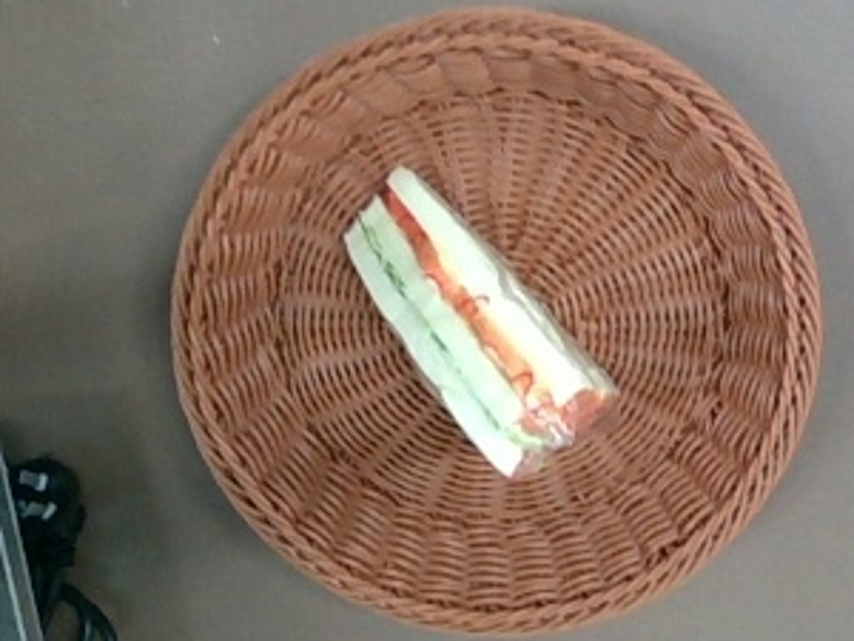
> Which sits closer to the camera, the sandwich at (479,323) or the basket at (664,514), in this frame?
sandwich
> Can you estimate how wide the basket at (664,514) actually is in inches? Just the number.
11.5
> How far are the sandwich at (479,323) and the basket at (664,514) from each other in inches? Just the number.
6.2
